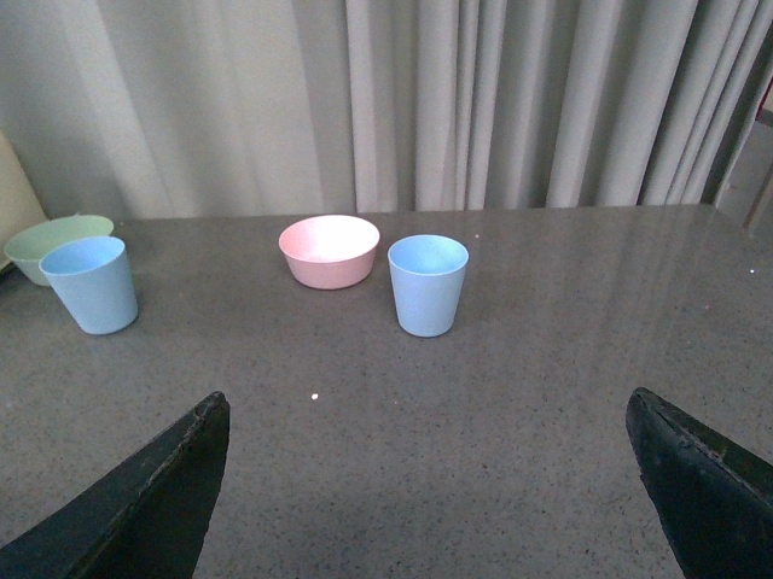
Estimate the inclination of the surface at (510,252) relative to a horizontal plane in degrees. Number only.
0
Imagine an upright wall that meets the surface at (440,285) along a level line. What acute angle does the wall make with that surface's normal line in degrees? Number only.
80
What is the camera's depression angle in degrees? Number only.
33
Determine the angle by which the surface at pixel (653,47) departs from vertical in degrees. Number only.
5
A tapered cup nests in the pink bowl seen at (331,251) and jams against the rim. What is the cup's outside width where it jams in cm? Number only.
11.9
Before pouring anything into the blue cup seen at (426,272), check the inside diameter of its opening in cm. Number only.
7.3
